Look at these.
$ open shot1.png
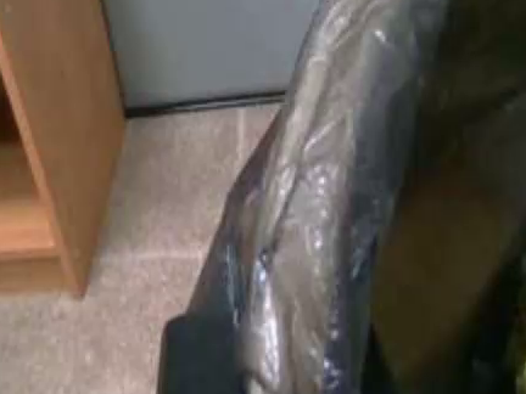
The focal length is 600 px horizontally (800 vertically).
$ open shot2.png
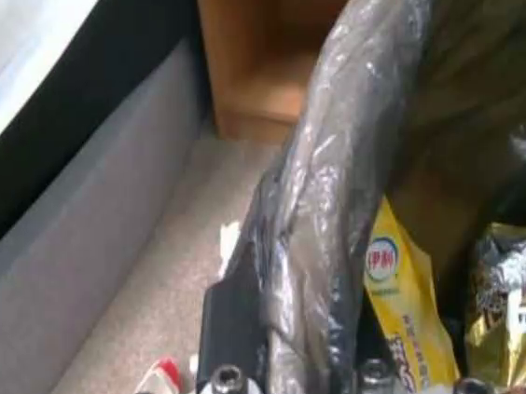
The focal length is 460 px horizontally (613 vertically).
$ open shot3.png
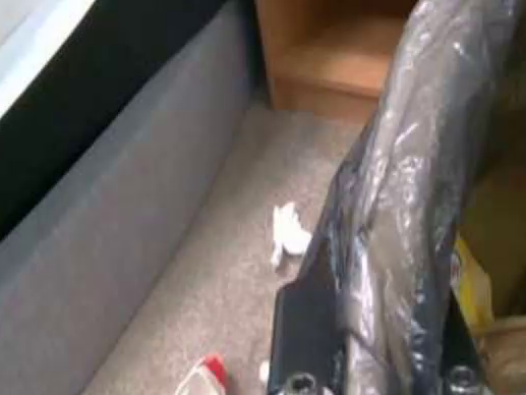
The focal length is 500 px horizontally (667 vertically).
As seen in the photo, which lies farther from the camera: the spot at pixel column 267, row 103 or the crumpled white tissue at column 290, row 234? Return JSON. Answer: {"estimate": "spot at pixel column 267, row 103"}
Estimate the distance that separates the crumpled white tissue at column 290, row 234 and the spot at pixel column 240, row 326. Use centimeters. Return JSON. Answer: {"estimate_cm": 13.8}
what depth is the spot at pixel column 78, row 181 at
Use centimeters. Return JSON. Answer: {"estimate_cm": 66.3}
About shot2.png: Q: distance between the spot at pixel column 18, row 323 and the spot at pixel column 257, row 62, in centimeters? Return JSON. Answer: {"estimate_cm": 67.3}
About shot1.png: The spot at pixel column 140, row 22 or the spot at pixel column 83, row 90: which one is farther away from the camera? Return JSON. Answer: {"estimate": "spot at pixel column 140, row 22"}
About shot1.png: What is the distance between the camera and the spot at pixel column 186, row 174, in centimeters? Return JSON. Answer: {"estimate_cm": 90.5}
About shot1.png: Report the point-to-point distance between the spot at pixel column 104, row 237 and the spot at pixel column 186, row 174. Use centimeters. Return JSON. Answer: {"estimate_cm": 14.5}
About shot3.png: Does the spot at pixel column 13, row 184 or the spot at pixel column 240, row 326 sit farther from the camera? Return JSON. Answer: {"estimate": "spot at pixel column 240, row 326"}
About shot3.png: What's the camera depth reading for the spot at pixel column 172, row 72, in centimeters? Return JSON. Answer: {"estimate_cm": 77.2}
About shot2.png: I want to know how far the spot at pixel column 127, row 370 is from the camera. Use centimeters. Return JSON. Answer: {"estimate_cm": 68.1}
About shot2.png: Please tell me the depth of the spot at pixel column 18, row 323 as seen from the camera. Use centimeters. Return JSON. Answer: {"estimate_cm": 61.7}
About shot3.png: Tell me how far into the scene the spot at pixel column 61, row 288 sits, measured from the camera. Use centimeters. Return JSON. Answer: {"estimate_cm": 65.7}
